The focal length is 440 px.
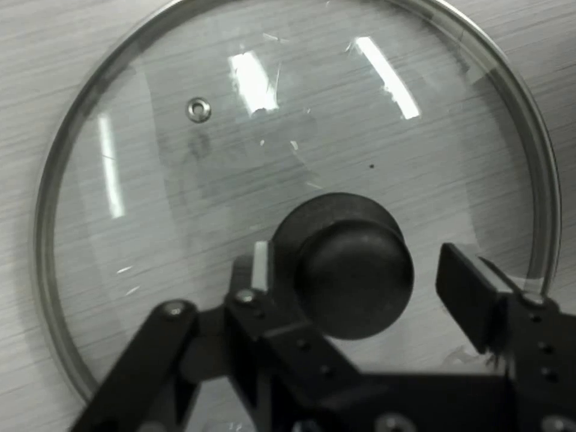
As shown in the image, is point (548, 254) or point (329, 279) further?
point (548, 254)

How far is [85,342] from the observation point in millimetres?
205

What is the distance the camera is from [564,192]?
0.24m

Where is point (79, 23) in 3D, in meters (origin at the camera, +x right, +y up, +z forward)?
(-0.087, 0.081, 0.183)

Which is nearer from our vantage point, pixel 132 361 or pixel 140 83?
pixel 132 361

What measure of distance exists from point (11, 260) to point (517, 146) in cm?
25.1

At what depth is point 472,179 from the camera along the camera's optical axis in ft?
0.75

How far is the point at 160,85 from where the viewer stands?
7.60 inches

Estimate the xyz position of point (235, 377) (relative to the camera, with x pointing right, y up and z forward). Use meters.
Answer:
(-0.014, -0.044, 0.118)

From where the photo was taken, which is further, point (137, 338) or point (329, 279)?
point (329, 279)

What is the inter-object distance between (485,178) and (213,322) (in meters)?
0.17

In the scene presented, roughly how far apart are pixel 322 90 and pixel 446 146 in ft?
0.23

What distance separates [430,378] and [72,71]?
0.589 ft

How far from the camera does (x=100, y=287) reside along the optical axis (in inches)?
7.97

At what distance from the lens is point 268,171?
0.685ft

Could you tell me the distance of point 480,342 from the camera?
0.458 feet

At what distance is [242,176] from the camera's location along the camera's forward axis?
0.678ft

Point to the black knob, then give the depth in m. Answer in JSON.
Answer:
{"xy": [355, 282], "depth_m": 0.162}
